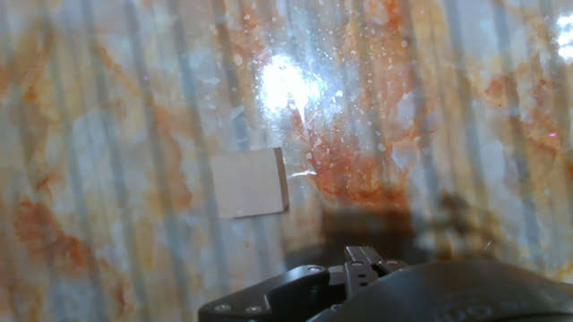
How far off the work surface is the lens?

around 41.4 centimetres

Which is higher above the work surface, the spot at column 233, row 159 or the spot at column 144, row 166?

the spot at column 233, row 159

